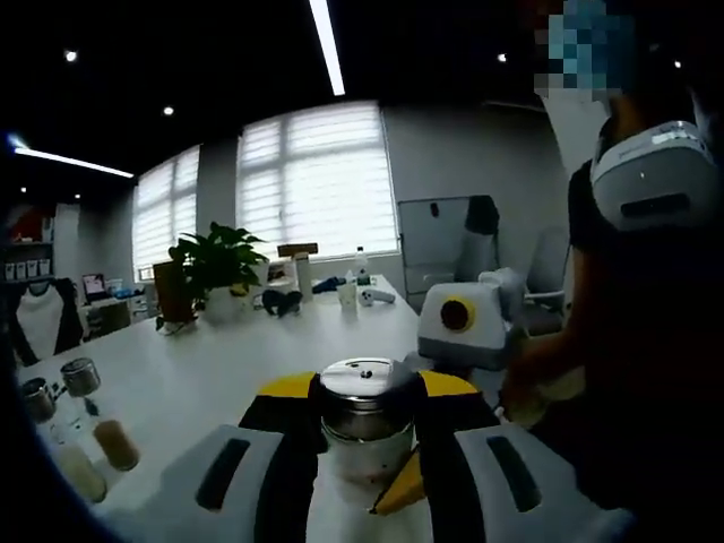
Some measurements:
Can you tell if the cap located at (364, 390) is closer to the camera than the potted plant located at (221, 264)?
Yes

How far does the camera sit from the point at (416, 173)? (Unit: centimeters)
217.9 centimeters

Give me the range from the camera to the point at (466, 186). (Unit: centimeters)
214.1 centimeters

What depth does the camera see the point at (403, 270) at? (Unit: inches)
81.6 inches

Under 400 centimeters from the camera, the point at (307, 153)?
Yes

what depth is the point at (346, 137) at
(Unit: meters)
2.257 meters

